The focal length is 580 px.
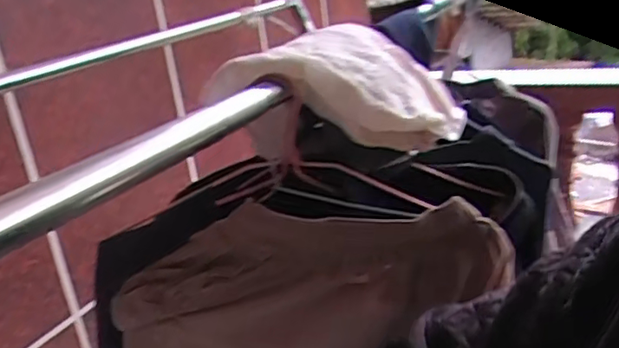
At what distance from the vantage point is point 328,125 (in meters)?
0.53

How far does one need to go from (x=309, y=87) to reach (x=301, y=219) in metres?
0.12

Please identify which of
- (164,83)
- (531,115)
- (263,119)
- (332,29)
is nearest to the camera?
(263,119)

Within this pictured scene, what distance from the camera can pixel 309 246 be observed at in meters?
0.50

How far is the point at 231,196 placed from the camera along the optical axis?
1.810ft

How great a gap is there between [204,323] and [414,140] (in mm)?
268

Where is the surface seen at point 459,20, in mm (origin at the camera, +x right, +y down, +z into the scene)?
(280, -287, 1079)

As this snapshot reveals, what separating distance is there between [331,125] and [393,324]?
0.617 ft

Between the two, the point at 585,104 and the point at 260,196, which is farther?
the point at 585,104

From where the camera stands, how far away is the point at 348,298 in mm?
527

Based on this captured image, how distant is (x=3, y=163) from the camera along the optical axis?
92.7 cm

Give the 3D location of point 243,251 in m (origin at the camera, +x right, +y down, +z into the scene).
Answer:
(-0.061, 0.071, 0.531)

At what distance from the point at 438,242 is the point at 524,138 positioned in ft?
1.23

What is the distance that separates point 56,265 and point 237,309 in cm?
61.0

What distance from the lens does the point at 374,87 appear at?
0.53 meters

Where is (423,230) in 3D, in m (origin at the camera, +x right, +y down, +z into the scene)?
(0.097, 0.048, 0.494)

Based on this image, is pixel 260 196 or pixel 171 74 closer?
pixel 260 196

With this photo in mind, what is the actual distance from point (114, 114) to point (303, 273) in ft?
2.63

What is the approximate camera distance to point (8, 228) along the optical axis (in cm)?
27.9

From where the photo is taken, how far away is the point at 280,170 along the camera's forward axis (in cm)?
53.7

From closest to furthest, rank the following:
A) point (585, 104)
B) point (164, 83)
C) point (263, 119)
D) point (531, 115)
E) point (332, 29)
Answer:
point (263, 119) < point (332, 29) < point (531, 115) < point (164, 83) < point (585, 104)

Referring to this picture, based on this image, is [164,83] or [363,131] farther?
[164,83]

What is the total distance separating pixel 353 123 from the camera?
1.724 feet
